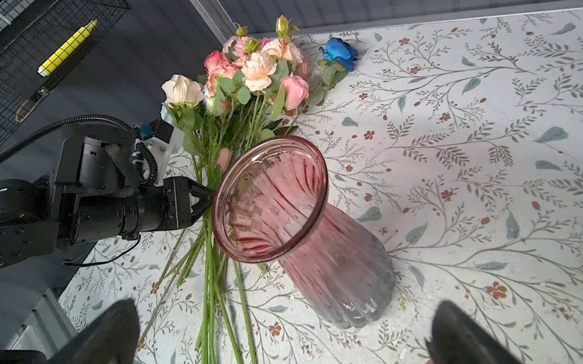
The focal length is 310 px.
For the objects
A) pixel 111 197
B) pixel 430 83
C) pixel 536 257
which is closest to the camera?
pixel 536 257

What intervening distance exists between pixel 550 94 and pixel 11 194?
61.6 cm

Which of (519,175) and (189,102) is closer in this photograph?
(519,175)

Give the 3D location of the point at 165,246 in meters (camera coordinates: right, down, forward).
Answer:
(-0.229, 0.106, 0.582)

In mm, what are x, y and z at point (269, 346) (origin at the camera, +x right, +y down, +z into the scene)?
(-29, 186, 413)

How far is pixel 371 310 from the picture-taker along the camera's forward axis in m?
0.341

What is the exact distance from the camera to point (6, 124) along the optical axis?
0.551 m

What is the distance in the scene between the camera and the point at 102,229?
361 millimetres

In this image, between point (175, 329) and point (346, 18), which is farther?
point (346, 18)

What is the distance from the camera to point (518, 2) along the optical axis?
0.485m

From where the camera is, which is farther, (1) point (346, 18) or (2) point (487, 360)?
(1) point (346, 18)

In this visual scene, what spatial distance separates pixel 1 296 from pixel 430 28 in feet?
3.107

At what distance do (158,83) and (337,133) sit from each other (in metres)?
0.513

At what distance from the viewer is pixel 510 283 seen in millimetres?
327

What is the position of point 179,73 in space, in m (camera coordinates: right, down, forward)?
(-0.303, -0.276, 0.807)

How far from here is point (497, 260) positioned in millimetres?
340

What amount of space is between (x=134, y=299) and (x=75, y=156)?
322 millimetres

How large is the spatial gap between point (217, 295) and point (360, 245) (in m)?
0.255

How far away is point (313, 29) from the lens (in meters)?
0.717

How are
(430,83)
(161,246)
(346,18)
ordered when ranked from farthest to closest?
(346,18) > (161,246) > (430,83)

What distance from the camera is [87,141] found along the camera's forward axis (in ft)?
1.044

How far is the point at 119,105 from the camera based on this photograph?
71.2cm

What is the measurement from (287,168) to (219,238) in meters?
0.074
